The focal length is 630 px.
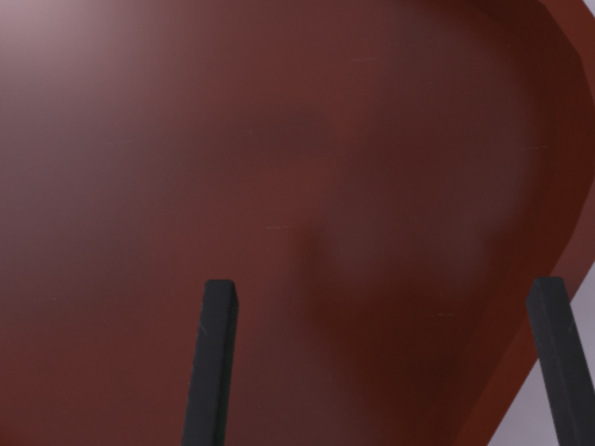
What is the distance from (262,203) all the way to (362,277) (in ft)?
0.115

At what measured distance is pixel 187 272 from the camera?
0.608 ft

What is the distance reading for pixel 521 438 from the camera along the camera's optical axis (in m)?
0.177

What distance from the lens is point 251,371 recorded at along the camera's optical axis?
0.608 feet

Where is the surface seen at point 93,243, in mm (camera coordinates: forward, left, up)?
(189, 59, -6)

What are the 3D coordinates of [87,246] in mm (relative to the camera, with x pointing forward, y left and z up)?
(190, 61, -7)

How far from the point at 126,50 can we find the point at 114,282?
0.219 feet

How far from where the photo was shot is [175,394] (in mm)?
190

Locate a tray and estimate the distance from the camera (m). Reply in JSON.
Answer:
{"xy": [188, 159], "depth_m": 0.181}

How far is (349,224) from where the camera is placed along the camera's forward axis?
175 mm

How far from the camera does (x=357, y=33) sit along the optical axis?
169 millimetres

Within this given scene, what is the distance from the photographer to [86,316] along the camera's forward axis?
0.631ft

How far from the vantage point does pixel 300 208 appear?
177 millimetres
